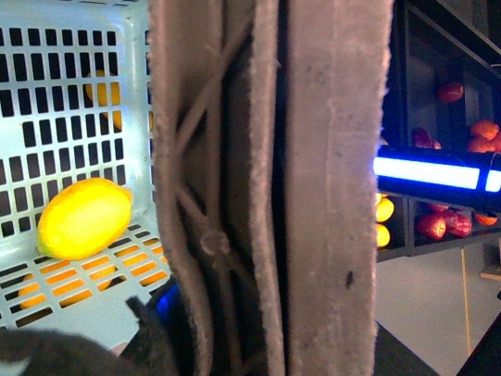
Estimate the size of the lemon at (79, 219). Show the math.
Real size: about 7.4 cm
Edge pixels: (40, 219), (130, 219)
Size in the image = 130 - 40 = 90 px
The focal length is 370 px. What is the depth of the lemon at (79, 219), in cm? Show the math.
Depth = focal length * real size / size in the image = 370 * 7.4 / 90 = 30.4 cm
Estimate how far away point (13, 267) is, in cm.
30.1
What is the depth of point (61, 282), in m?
0.282
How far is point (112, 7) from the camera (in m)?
0.316
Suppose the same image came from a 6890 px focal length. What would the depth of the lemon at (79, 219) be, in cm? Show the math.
Depth = focal length * real size / size in the image = 6890 * 7.4 / 90 = 566.5 cm
